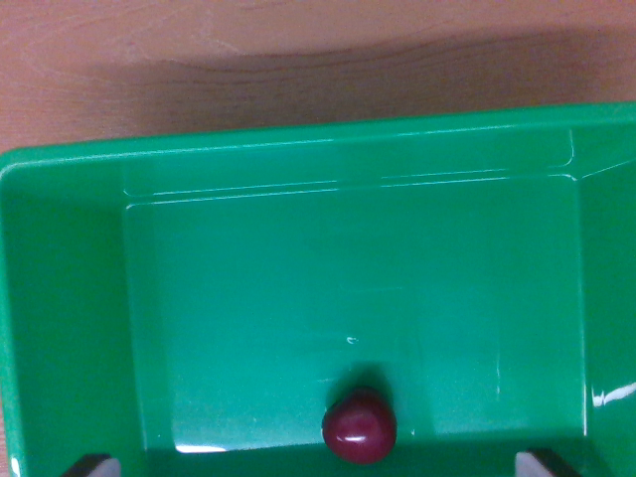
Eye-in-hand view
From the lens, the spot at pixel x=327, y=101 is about 45 cm away.
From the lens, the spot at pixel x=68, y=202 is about 40 cm away.
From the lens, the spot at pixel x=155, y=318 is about 47 cm away.
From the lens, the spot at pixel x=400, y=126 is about 32 cm away.
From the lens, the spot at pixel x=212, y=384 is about 48 cm away.
